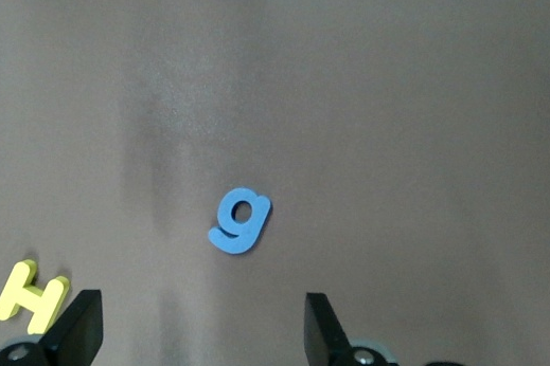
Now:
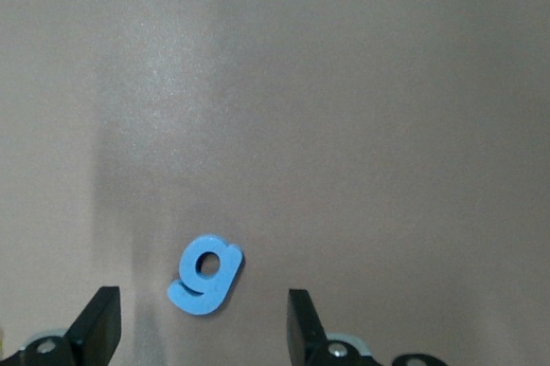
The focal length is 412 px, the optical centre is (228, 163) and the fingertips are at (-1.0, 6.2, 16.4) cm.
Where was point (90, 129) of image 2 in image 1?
[138, 101]
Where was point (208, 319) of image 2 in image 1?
[242, 258]
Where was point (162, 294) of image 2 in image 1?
[203, 237]
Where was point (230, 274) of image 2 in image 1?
[261, 219]
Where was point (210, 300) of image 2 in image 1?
[244, 241]
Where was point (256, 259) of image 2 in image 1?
[283, 208]
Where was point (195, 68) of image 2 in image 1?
[225, 45]
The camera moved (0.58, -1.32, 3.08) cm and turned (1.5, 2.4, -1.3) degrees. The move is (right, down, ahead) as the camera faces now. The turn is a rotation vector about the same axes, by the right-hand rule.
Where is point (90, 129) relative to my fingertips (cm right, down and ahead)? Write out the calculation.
Match in image 1: (138, 101)
Lens distortion: small
Without the rotation = (138, 101) rotated by (-1.5, -2.4, 1.3) degrees = (121, 109)
Disparity in x = 121 - 90 = 31 px
Pixels from centre = 121 - 228 = -107 px
Depth = (focal length * move right - pixels from centre * move ahead) / disparity = (412 * 0.58 - (-107) * 3.08) / 31 = (238.96 - (-329.56)) / 31 = 568.52 / 31 = 18.3 cm
Right of the camera = (x - centre x) * depth / focal length = (90 - 228) * 18.3 / 412 = -6.1 cm
Down from the camera = (y - centre y) * depth / focal length = (129 - 163) * 18.3 / 412 = -1.5 cm
Offset = (right, down, depth) - fingertips = (-6.1, -1.5, 18.3) - (-1.0, 6.2, 16.4) = (-5.1, -7.7, 1.9) cm
Is that point where the fingertips would close? no
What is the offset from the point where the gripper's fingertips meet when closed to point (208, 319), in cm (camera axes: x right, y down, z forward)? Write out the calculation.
Match in image 1: (242, 258)
Lens distortion: small
Without the rotation = (242, 258) rotated by (-1.5, -2.4, 1.3) degrees = (222, 269)
Disparity in y = 269 - 319 = -50 px
Pixels from centre = 269 - 163 = 106 px
Depth = (focal length * move down - pixels from centre * move ahead) / disparity = (412 * (-1.32) - 106 * 3.08) / (-50) = (-543.84 - 326.48) / (-50) = -870.32 / (-50) = 17.4 cm
Right of the camera = (x - centre x) * depth / focal length = (208 - 228) * 17.4 / 412 = -0.8 cm
Down from the camera = (y - centre y) * depth / focal length = (319 - 163) * 17.4 / 412 = 6.6 cm
Offset = (right, down, depth) - fingertips = (-0.8, 6.6, 17.4) - (-1.0, 6.2, 16.4) = (0.2, 0.4, 1.0) cm
Is that point where the fingertips would close? maybe
